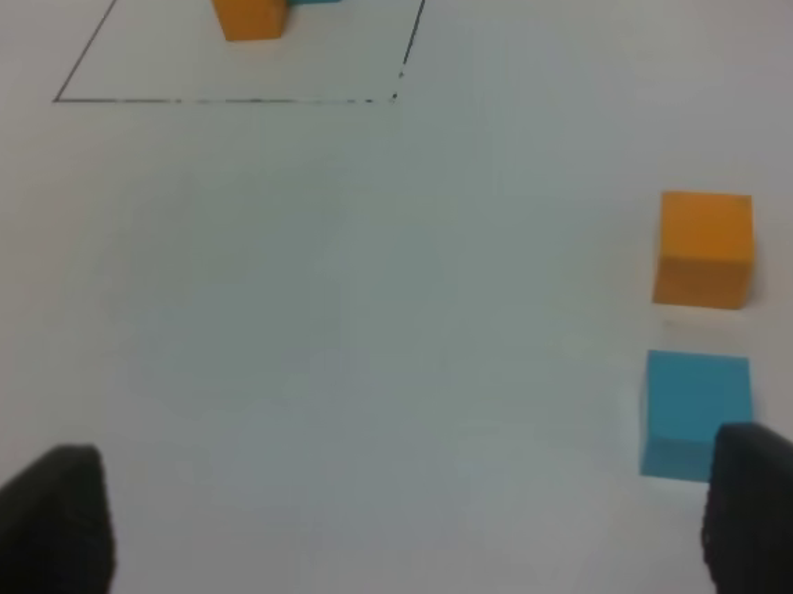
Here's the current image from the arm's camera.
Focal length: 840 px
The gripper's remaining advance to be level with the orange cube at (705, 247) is 23.9 cm.
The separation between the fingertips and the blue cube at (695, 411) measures 24.5 cm.
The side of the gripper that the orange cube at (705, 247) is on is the right.
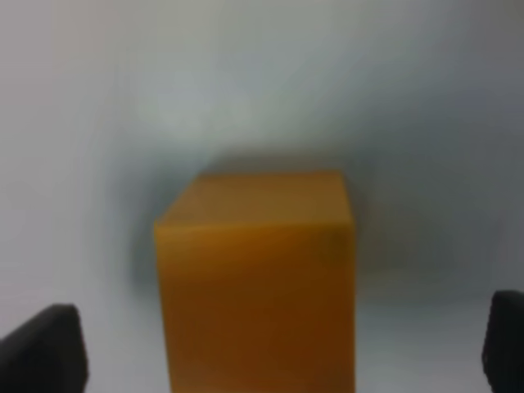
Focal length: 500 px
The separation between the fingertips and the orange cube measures 2.8 cm.
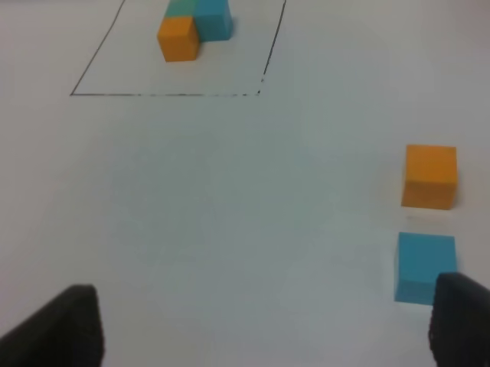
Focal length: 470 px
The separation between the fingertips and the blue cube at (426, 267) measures 24.5 cm.
